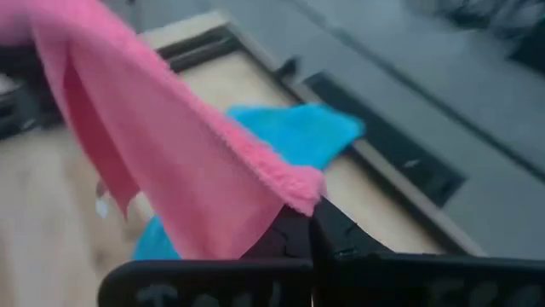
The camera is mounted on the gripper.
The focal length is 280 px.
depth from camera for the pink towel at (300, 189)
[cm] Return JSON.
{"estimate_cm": 10.4}
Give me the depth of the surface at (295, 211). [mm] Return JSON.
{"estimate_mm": 86}
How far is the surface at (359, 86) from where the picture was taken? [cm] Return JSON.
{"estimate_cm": 178.7}
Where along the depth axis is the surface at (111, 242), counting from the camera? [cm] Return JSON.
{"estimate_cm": 37.6}
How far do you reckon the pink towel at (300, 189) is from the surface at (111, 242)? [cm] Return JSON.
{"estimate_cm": 37.3}
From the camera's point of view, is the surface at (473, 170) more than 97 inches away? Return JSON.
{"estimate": false}
